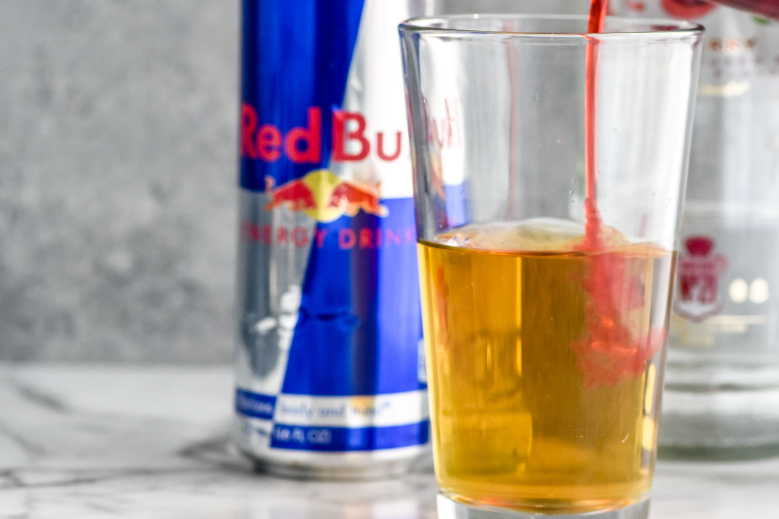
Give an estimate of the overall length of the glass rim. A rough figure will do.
87 millimetres
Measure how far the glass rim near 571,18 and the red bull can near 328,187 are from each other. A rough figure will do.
95 millimetres
